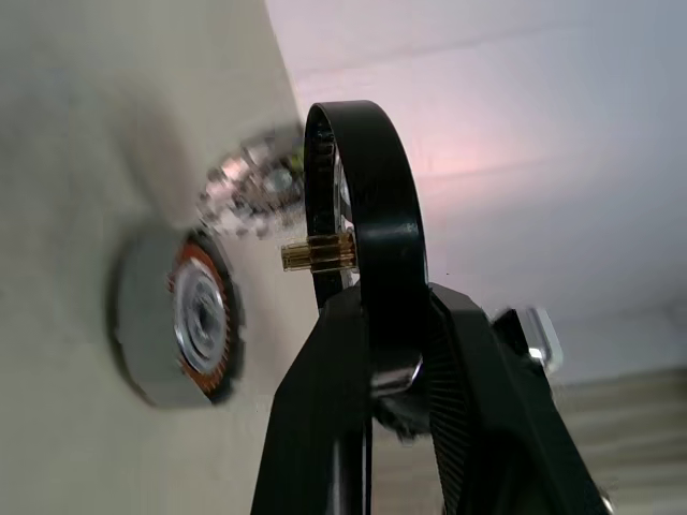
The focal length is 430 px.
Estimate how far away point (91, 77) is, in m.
0.190
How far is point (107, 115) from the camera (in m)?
0.198
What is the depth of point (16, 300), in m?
0.133
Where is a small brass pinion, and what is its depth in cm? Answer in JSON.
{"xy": [319, 253], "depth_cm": 12.2}
